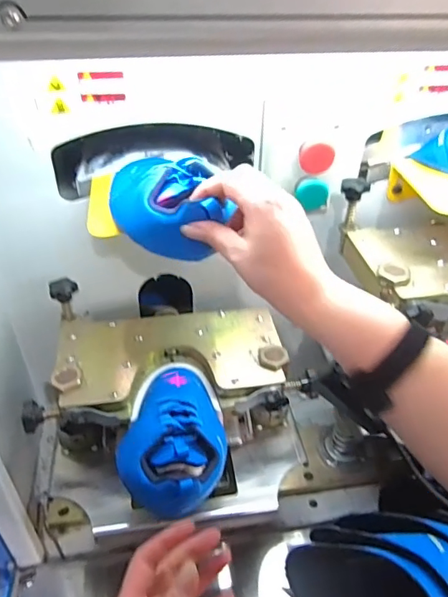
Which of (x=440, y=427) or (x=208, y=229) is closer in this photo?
(x=440, y=427)

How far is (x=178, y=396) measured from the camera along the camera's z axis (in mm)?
555

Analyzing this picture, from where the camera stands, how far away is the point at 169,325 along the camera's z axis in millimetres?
650

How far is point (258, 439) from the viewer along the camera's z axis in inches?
24.82

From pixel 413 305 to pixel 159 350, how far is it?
0.311 m

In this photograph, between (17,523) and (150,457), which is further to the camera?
(17,523)

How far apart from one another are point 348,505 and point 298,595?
0.151 m

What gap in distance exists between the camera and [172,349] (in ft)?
2.065

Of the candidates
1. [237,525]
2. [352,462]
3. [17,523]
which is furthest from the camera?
[352,462]

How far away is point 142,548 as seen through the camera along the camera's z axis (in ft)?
1.264

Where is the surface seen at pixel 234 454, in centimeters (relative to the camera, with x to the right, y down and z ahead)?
(1.3, 19.6, 60.9)

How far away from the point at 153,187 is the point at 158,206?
0.024m

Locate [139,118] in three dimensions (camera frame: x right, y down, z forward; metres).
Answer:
(-0.094, -0.201, 0.538)

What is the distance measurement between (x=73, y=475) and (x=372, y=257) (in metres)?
0.459

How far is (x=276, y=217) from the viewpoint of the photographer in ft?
1.192

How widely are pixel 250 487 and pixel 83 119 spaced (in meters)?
0.466

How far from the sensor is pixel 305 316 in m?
0.362

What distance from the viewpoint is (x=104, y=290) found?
2.250ft

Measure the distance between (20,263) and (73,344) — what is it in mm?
126

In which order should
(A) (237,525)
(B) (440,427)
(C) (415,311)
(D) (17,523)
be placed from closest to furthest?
(B) (440,427)
(C) (415,311)
(D) (17,523)
(A) (237,525)

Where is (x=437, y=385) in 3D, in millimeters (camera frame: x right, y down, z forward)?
(148, 60, 336)

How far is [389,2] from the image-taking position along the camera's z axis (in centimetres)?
28.7
